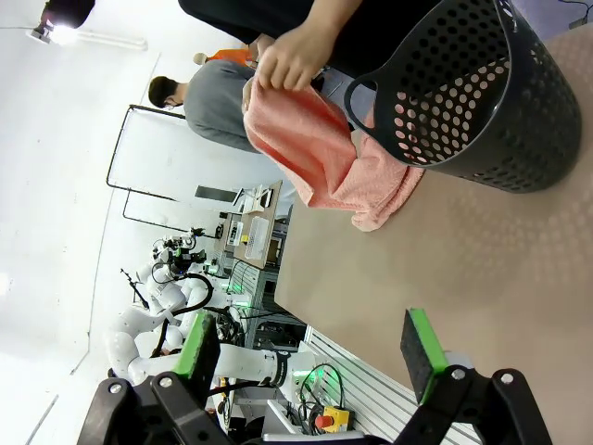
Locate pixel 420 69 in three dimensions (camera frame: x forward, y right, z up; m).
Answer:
(0.432, 0.179, 0.231)

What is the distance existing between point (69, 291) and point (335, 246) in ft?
12.215

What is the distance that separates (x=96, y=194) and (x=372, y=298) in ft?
12.022

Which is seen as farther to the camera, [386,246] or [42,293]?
[42,293]

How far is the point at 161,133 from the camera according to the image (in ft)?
11.609

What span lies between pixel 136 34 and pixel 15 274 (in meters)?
3.291

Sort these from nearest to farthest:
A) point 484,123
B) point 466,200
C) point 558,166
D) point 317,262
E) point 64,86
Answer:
point 558,166
point 484,123
point 466,200
point 317,262
point 64,86

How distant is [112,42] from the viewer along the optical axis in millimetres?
3229

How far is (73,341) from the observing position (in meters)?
3.291

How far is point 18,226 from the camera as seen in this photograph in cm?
297.9

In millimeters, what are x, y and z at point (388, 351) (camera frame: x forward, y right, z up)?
(608, 177, -239)

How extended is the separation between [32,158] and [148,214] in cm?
164.9

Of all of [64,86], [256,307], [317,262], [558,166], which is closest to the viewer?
[558,166]

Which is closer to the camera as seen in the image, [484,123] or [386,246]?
[484,123]

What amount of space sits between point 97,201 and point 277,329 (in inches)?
99.66

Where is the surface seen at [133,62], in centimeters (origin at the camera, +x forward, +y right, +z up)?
(337.5, -197.2, 199.6)

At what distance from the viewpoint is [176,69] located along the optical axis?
3.590 meters

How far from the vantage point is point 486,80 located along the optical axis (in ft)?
1.420

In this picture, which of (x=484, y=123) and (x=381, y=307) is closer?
(x=484, y=123)

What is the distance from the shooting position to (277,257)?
216.0 centimetres

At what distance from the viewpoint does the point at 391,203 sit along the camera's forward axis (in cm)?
68.7

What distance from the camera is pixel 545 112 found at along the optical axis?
10.27 inches

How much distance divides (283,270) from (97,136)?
3.274 m
